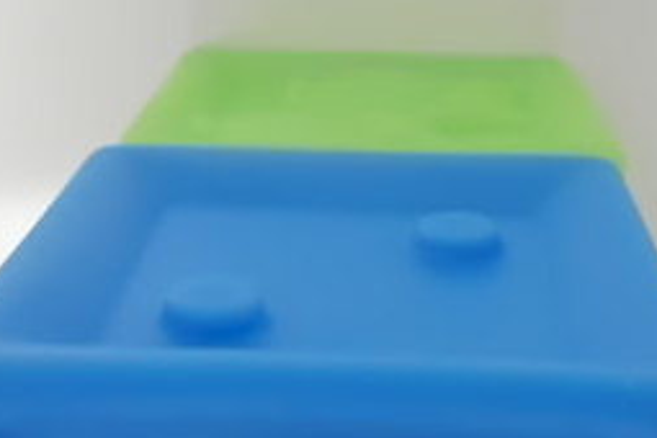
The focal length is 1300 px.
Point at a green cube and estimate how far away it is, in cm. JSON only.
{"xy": [276, 99], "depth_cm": 16.1}
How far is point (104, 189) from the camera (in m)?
0.125
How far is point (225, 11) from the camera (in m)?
0.184
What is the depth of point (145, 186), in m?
0.126
